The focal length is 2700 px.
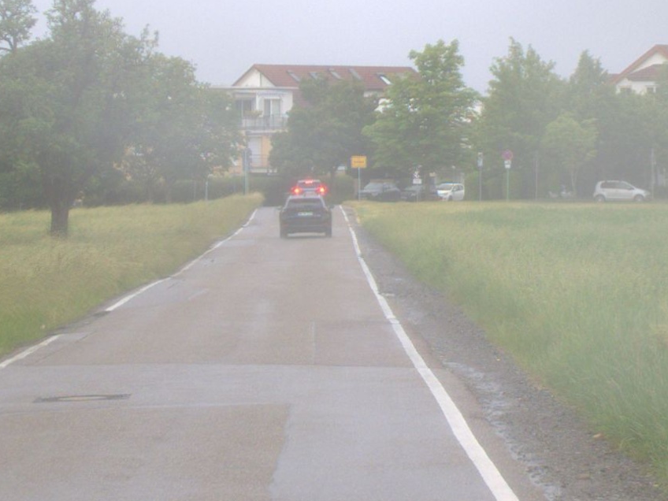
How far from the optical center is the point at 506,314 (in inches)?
1303

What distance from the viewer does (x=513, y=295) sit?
34786 mm

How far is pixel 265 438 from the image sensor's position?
1767 cm

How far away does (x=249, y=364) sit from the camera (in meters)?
25.1

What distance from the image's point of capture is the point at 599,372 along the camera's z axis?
20920 millimetres

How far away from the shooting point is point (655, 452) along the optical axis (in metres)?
15.8

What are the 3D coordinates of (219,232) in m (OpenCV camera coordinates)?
(-3.08, -0.47, 72.70)

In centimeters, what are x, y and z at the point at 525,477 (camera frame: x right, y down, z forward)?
(105, 123, 1473)

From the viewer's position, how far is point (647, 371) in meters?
18.2

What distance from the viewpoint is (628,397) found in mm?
17923

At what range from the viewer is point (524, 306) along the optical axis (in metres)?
32.3

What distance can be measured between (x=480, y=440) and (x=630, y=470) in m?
2.13

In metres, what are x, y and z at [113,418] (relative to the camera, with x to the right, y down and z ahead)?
(-1.59, 1.21, 19.51)

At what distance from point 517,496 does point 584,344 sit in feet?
30.5

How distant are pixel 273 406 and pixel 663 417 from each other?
4.40 meters

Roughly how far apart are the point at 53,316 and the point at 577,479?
21.0 meters
